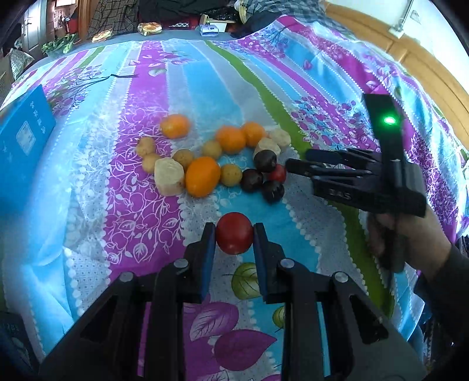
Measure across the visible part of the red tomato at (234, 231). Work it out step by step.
Physical span: about 2.8 cm
Edge pixels: (234, 212), (234, 255)
Apparent span = 255 - 212 = 43 px
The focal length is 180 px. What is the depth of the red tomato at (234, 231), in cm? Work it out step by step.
Depth = focal length * physical span / apparent span = 180 * 2.8 / 43 = 11.7 cm
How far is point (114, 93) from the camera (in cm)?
23.8
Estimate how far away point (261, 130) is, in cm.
22.4
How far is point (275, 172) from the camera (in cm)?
19.9
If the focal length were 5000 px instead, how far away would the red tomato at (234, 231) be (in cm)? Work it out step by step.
Depth = focal length * physical span / apparent span = 5000 * 2.8 / 43 = 325.6 cm
